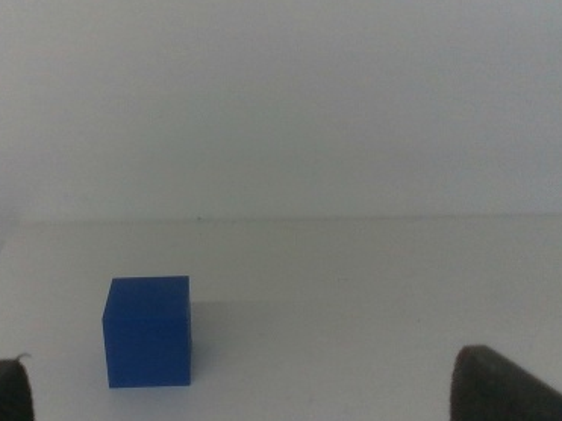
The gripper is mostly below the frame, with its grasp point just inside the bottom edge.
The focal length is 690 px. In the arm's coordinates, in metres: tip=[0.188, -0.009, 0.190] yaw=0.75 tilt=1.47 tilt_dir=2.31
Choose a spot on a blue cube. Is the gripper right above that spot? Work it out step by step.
Blue cube: at (147, 330)
Spot straight below the gripper: below the picture
Error right in the picture ≈ -0.043 m
Error up in the picture ≈ 0.244 m
Picture right, in the arm's axes = (cos(yaw), sin(yaw)) = (cos(0.75), sin(0.75)) = (0.732, 0.682)
Picture up, in the arm's axes = (-sin(yaw), cos(yaw)) = (-0.682, 0.732)
Move = error right · picture right + error up · picture up = -0.043 · (0.732, 0.682) + 0.244 · (-0.682, 0.732) = (-0.198, 0.149) m
New position = tip + move = (0.188, -0.009) + (-0.198, 0.149) = (-0.010, 0.140) m
Distance to move = √((-0.198)² + 0.149²) = 0.248 m
Lined up (within 0.02 m)? 0.248 ≥ 0.02, so no
